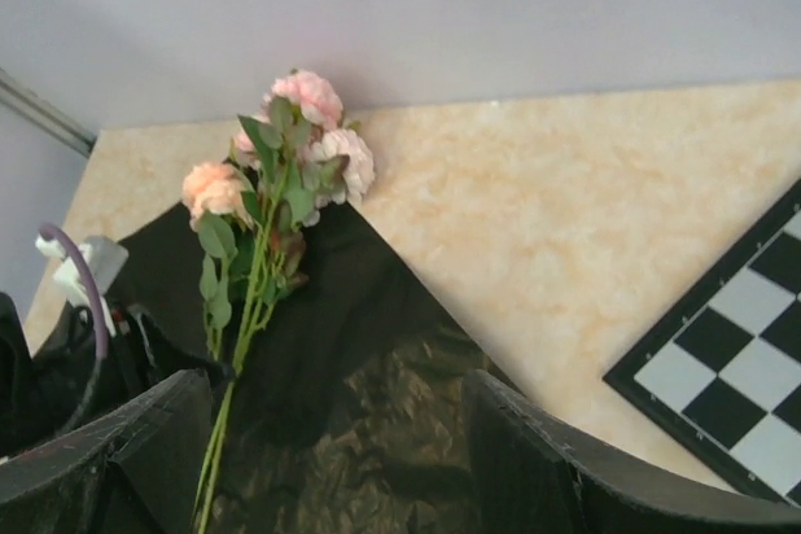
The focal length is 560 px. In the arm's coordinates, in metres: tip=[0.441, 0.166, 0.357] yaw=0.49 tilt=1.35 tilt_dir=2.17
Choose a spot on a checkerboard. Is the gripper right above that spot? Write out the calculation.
Checkerboard: pixel (760, 371)
Going straight down, the gripper lands at: (531, 504)
Offset right in the image ≈ 0.160 m
Offset up in the image ≈ 0.071 m
Image right, in the arm's axes = (cos(yaw), sin(yaw)) = (cos(0.49), sin(0.49)) = (0.882, 0.471)
Image up, in the arm's axes = (-sin(yaw), cos(yaw)) = (-0.471, 0.882)
Move = offset right × image right + offset up × image up = 0.160 × (0.882, 0.471) + 0.071 × (-0.471, 0.882) = (0.108, 0.138) m
Target = tip + move = (0.441, 0.166) + (0.108, 0.138) = (0.549, 0.304) m
Length of the move = √(0.108² + 0.138²) = 0.175 m
Lined up (within 0.02 m)? 0.175 ≥ 0.02, so no
